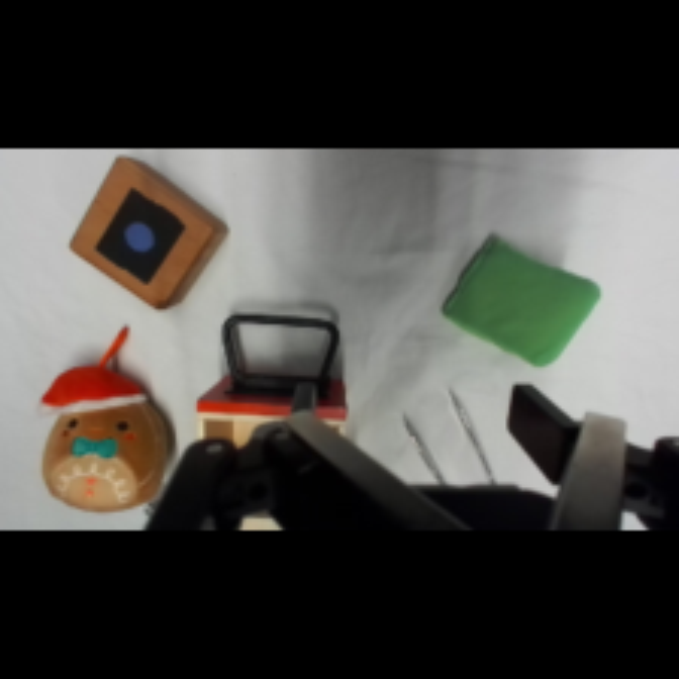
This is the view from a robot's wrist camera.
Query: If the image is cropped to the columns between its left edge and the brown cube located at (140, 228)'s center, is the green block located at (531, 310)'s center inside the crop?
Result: no
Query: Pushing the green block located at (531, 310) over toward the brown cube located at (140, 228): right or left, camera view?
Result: left
